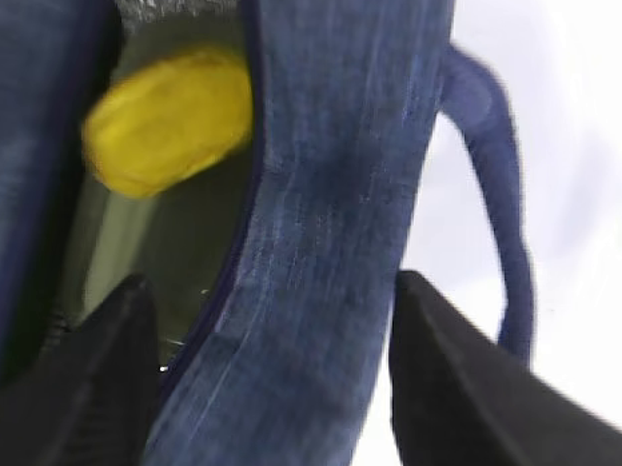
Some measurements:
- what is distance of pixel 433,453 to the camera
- The depth is 4 inches.
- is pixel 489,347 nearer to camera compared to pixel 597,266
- yes
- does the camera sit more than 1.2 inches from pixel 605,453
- yes
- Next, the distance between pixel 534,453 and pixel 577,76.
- That's roughly 13 inches.
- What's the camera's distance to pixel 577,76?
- 14 inches.
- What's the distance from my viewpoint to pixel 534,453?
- Roughly 3 inches.
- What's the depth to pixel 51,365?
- 3 inches, roughly.
